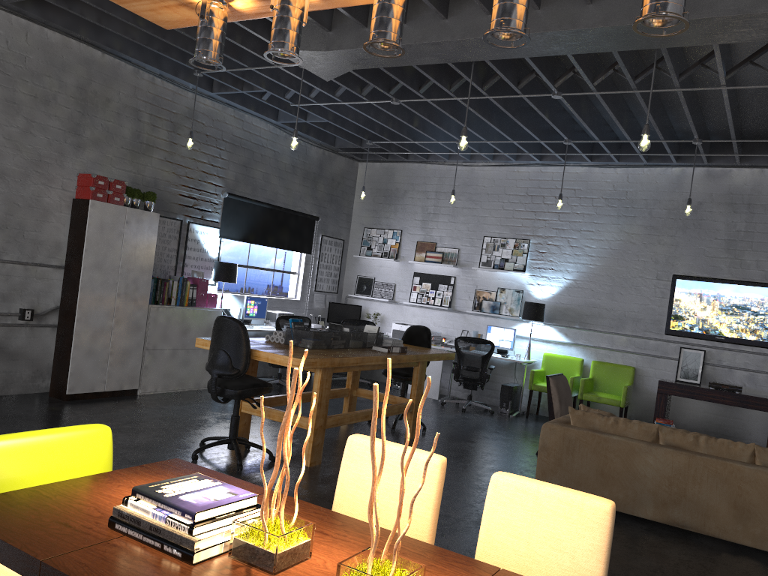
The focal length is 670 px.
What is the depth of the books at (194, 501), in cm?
186.0
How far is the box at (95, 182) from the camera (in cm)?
682.8
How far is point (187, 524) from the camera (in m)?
1.847
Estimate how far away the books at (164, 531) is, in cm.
185.1
